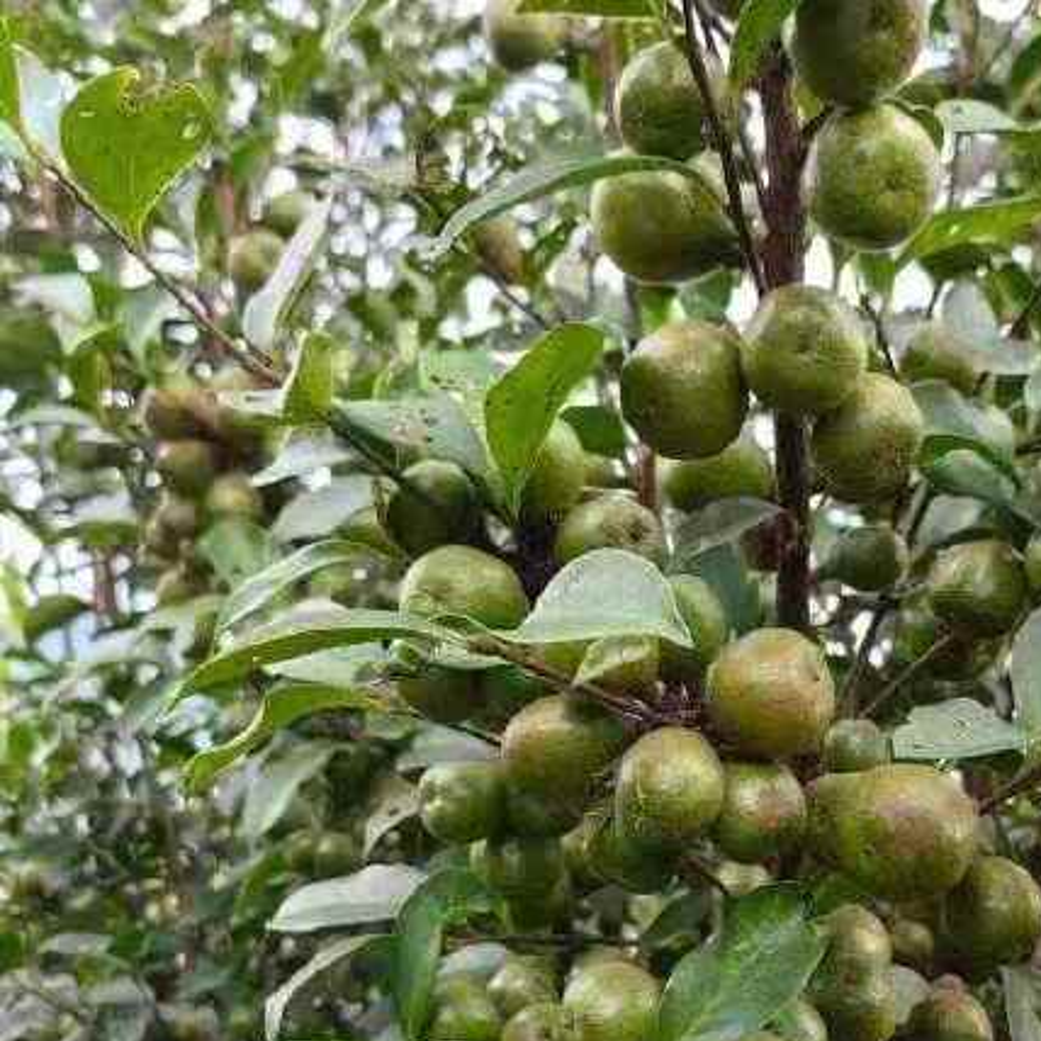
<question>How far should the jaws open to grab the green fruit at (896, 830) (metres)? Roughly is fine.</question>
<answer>~0.03 meters.</answer>
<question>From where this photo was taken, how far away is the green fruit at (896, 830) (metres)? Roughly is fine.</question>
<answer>~0.53 meters.</answer>
